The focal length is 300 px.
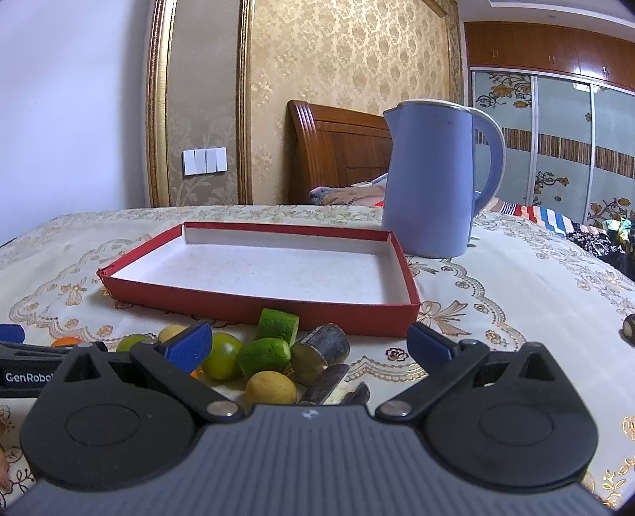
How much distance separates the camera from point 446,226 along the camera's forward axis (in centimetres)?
40.3

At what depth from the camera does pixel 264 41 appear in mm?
1048

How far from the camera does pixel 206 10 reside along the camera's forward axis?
79.3 centimetres

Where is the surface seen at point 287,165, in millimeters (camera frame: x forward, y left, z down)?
(1316, 102, -399)

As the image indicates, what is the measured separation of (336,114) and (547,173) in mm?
2737

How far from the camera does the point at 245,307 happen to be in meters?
0.25

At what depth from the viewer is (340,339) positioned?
20.0 centimetres

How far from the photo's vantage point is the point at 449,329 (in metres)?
0.25

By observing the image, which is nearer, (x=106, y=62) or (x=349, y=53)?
(x=106, y=62)

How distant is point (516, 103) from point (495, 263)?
3.39 meters

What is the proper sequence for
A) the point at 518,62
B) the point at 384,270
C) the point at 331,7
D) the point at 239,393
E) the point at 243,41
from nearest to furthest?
1. the point at 239,393
2. the point at 384,270
3. the point at 243,41
4. the point at 331,7
5. the point at 518,62

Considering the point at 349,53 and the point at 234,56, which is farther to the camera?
the point at 349,53

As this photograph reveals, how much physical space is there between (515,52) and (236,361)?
387.2cm

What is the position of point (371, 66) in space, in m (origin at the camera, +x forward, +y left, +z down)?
(1.533, -0.378, -1.142)

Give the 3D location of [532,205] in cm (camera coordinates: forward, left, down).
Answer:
(266.9, -255.2, -54.9)

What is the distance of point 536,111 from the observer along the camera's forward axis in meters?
2.29

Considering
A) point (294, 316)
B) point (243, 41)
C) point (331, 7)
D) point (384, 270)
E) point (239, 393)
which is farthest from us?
point (331, 7)

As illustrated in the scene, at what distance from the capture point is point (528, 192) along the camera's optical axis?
8.748 feet

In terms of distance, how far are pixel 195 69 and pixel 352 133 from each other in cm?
86.4

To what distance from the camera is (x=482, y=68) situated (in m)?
2.54

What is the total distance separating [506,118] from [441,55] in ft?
3.97

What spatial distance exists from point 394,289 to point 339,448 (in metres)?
0.28
